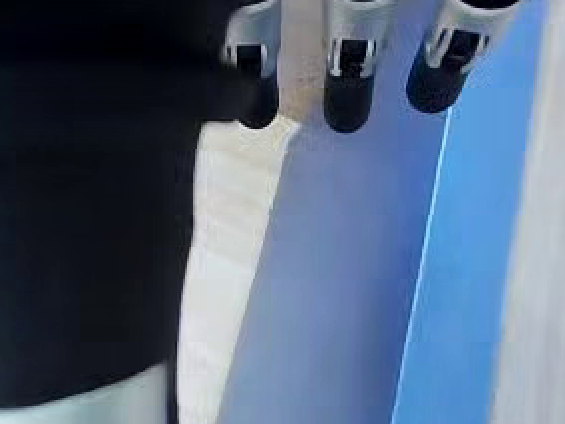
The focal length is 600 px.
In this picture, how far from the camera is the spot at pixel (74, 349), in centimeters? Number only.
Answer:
5.6
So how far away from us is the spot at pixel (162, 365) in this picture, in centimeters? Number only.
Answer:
6.5
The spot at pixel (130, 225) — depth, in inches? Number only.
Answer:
2.3
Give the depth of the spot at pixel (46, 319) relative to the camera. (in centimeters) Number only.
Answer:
5.4
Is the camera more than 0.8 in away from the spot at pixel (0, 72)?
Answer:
Yep.
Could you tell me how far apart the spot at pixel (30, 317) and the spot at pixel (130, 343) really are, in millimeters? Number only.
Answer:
11
